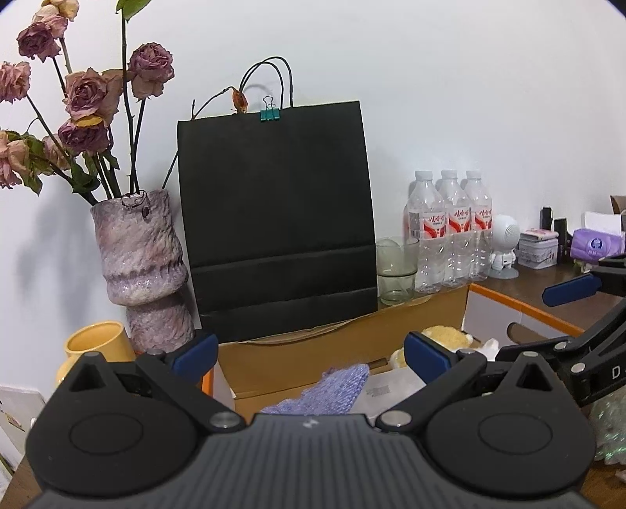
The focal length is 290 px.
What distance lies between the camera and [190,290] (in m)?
0.468

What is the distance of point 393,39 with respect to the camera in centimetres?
43.8

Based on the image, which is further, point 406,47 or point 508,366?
point 406,47

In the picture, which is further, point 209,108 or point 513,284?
point 513,284

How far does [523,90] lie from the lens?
0.507 meters

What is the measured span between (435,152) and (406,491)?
586 mm

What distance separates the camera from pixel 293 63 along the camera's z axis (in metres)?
0.425

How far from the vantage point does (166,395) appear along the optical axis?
66 millimetres

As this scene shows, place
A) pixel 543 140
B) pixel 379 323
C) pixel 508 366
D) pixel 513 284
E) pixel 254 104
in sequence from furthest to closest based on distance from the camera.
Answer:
pixel 543 140 > pixel 513 284 > pixel 254 104 > pixel 379 323 > pixel 508 366

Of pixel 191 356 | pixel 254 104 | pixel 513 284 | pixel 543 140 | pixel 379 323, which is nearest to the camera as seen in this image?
pixel 191 356

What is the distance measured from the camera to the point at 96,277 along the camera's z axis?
44.2cm

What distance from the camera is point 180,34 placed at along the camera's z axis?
37.0 centimetres

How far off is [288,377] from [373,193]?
1.162 ft

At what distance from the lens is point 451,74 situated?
47.4cm

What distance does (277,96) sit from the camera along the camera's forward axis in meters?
0.437

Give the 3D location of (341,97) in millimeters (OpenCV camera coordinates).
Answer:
(54, -291, 456)

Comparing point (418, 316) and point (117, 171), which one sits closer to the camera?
point (418, 316)

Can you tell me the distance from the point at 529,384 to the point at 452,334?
21.3 centimetres

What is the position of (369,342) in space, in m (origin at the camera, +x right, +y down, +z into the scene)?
(0.066, 0.091, 0.318)

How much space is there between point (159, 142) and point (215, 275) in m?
0.258

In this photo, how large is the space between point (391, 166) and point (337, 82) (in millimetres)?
184

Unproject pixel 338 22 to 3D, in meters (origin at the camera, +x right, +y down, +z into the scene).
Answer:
(0.051, -0.453, 0.413)

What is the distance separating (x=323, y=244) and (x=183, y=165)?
21.5cm
